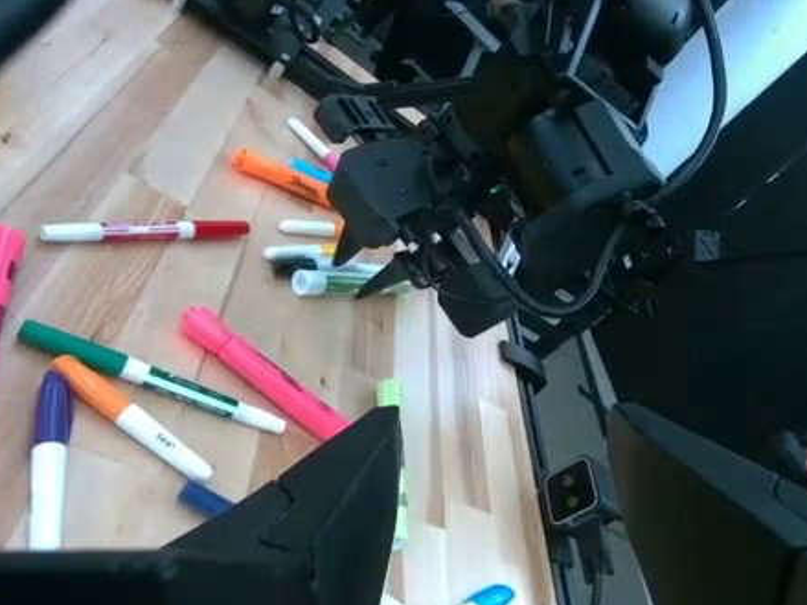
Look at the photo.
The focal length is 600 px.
(1) Q: Based on the wrist camera image, which vertical direction must the end effector shift to point directly at the blue marker located at 491,600? Reply in plain English.
Solution: In image space, the end effector points at the blue marker located at 491,600 after moving down.
(2) How far laterally do the gripper fingers have to travel to be aligned with the red marker located at 78,232? Use cm. Reply in plain English.
Solution: In the left-right direction, the red marker located at 78,232 is displaced from the claw by 22.1 centimetres to the left.
(3) How far is the blue marker located at 491,600 in front of your fingers, counting only the direction they point? Use cm. Reply in plain English.
Solution: In the gripper's forward direction, the gap from the tips to the blue marker located at 491,600 measures 18.5 centimetres.
(4) How far must the jaws travel forward to reach the level of the red marker located at 78,232? Use cm. Reply in plain English.
Solution: In the gripper's forward direction, the gap from the tips to the red marker located at 78,232 measures 23.0 centimetres.
